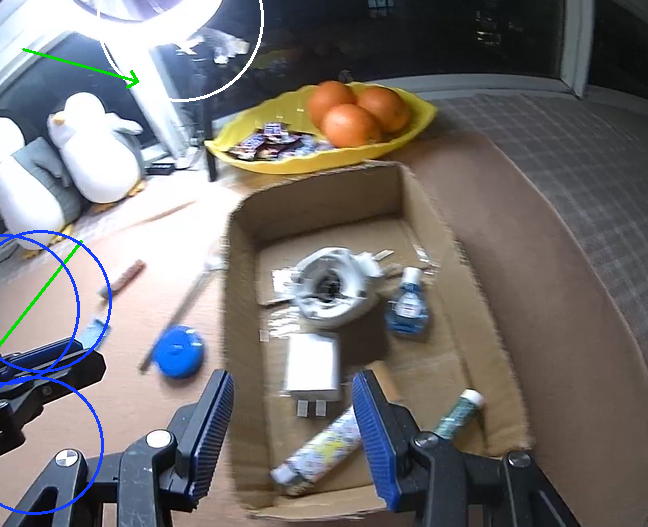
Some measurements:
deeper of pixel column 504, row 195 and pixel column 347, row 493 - pixel column 504, row 195
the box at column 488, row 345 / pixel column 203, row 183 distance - 41 cm
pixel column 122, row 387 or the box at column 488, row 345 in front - the box at column 488, row 345
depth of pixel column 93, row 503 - 5 cm
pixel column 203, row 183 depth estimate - 43 cm
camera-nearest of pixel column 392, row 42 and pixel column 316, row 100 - pixel column 316, row 100
